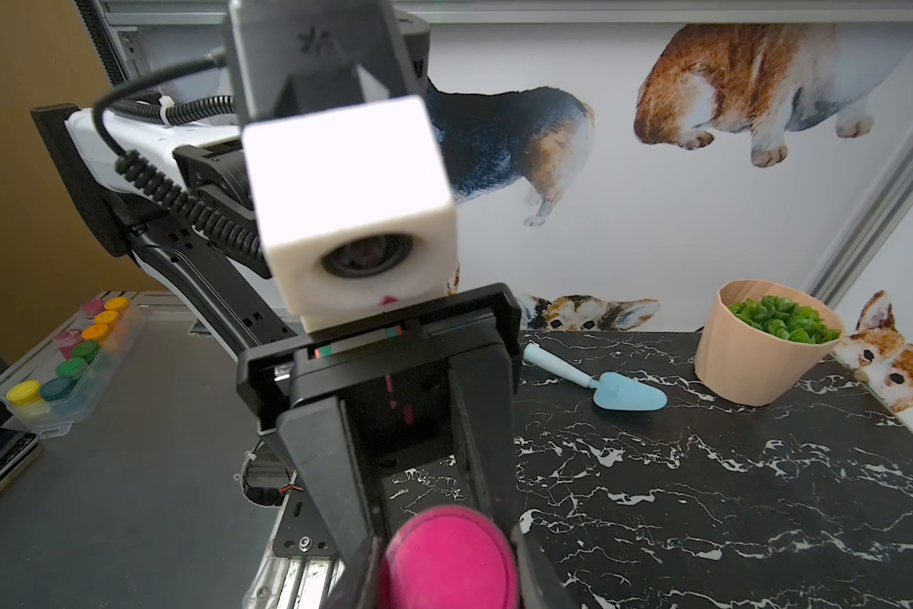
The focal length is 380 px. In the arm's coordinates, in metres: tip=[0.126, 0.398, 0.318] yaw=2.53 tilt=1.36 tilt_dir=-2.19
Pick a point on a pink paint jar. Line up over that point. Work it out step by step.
Pink paint jar: at (448, 577)
Where the gripper would land: (452, 557)
Error right in the picture ~ -0.001 m
Error up in the picture ~ -0.012 m
Picture right, in the arm's axes = (cos(yaw), sin(yaw)) = (cos(2.53), sin(2.53)) = (-0.819, 0.574)
Picture up, in the arm's axes = (-sin(yaw), cos(yaw)) = (-0.574, -0.819)
Move = error right * picture right + error up * picture up = -0.001 * (-0.819, 0.574) + (-0.012) * (-0.574, -0.819) = (0.008, 0.009) m
Goal = tip + move = (0.126, 0.398) + (0.008, 0.009) = (0.134, 0.407) m
Distance to move = sqrt(0.008**2 + 0.009**2) = 0.012 m
Already lined up (within 0.02 m)? 0.012 < 0.02, so yes
